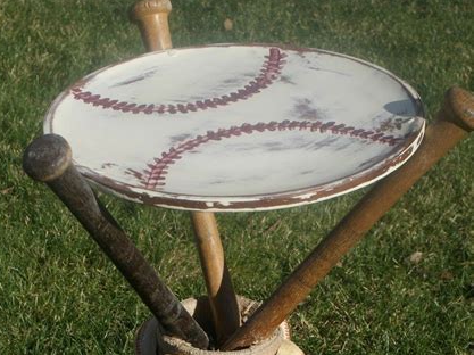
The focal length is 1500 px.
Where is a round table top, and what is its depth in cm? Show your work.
Position in the image: (239, 126)
Opposite edges: (44, 130), (423, 123)
Span in the image = sqrt((423 - 44)**2 + (130 - 123)**2) = 379 px
Actual span ~ 39.2 cm
Depth = focal length * actual span / span in the image = 1500 * 39.2 / 379 = 155.1 cm
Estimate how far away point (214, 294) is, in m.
1.720
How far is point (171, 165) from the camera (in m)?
1.476
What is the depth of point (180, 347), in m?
1.604
